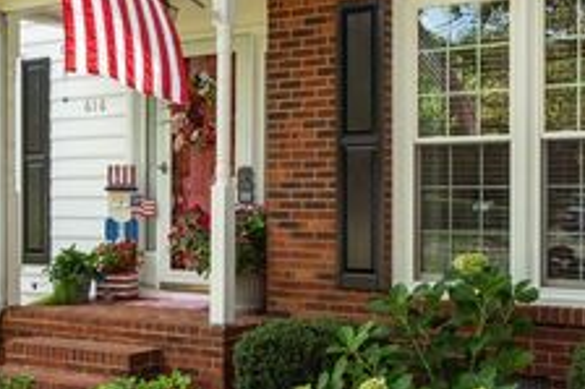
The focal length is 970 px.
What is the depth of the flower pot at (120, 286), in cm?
838.3
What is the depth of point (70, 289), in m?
8.23
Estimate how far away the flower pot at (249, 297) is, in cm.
725.8
